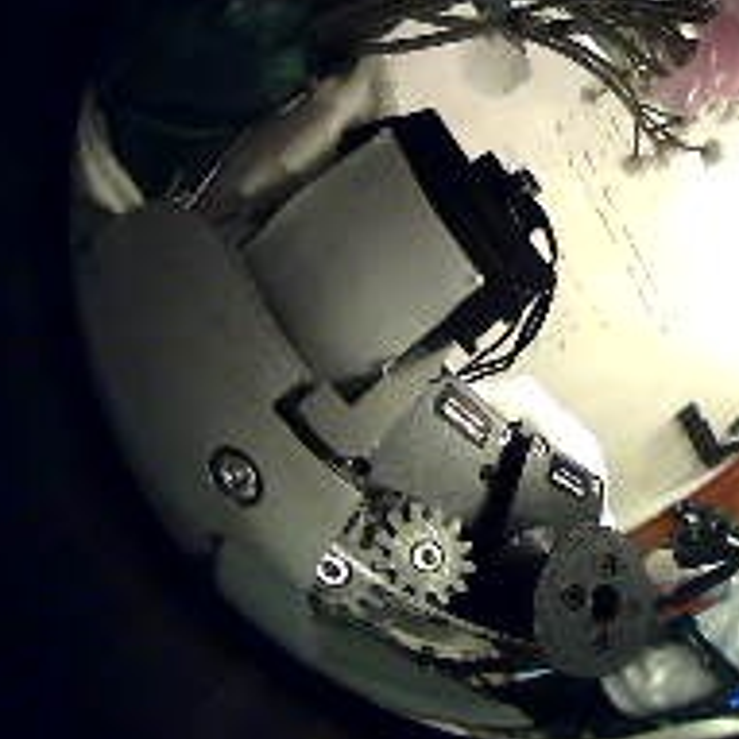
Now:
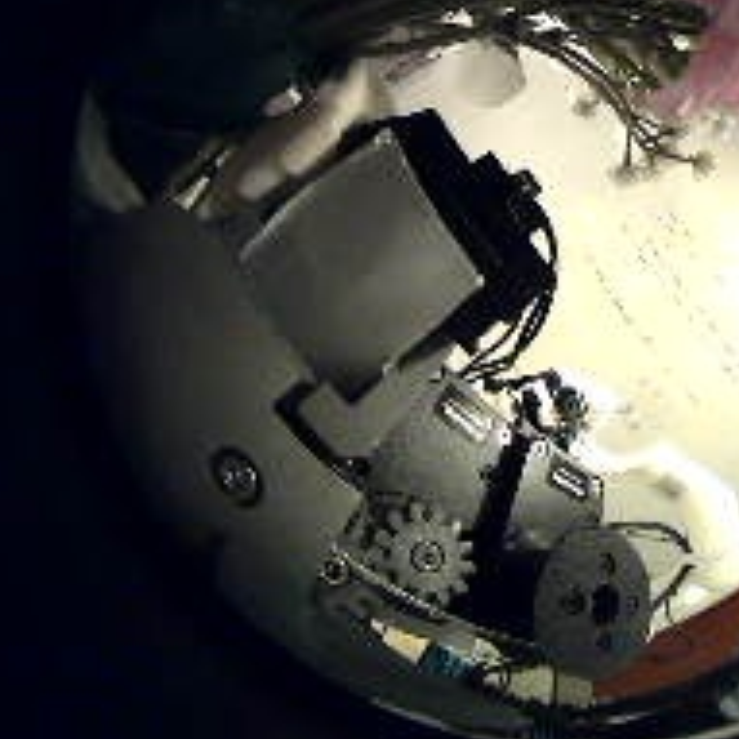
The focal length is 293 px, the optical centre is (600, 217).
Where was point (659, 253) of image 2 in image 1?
[589, 162]
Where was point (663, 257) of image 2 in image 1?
[593, 167]
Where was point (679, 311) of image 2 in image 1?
[600, 228]
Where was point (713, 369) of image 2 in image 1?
[628, 295]
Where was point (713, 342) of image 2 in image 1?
[632, 267]
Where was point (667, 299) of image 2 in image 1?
[589, 213]
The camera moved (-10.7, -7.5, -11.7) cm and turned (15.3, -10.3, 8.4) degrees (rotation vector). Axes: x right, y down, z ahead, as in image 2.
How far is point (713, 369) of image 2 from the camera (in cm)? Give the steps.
Match in image 1: (628, 295)
Lens distortion: too large to triangulate
Depth ~ 112.5 cm
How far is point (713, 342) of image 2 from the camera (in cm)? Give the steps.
Match in image 1: (632, 267)
Lens distortion: too large to triangulate
Depth ~ 116.9 cm
